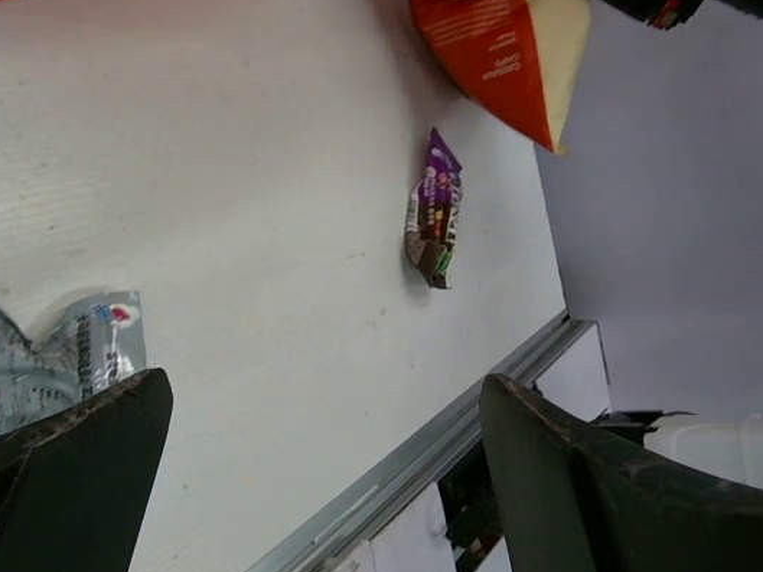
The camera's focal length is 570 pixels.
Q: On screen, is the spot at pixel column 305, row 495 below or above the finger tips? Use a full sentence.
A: In the picture, the spot at pixel column 305, row 495 is below the finger tips.
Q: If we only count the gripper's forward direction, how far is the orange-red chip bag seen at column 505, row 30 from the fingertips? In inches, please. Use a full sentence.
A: For the fingertips to be even with the orange-red chip bag seen at column 505, row 30, the arm must advance 13.5in.
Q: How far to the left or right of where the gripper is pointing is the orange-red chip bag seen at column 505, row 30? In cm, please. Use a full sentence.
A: Lining my fingers up with the orange-red chip bag seen at column 505, row 30 takes a sideways move of 12.2cm to the right.
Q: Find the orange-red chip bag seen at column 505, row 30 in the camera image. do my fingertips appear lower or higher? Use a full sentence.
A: The fingertips are lower in the camera image.
